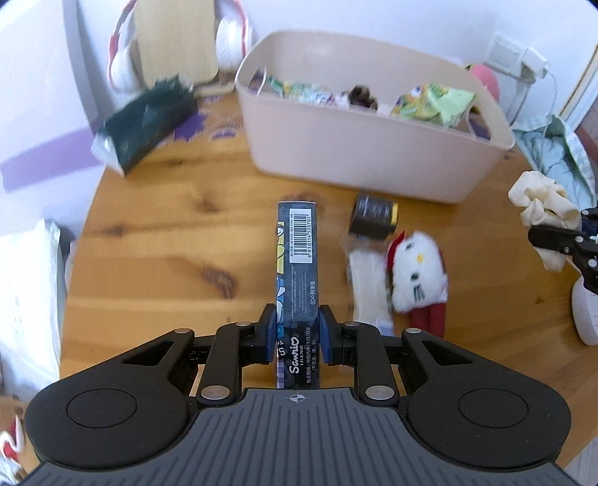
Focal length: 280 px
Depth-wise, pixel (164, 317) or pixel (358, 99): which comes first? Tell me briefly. Pixel (164, 317), I think.
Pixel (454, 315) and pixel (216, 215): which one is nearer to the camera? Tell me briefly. That's pixel (454, 315).
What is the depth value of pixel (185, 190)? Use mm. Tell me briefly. 305 mm, roughly.
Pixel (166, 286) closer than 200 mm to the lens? No.
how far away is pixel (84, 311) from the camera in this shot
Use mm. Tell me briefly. 197 mm, roughly.
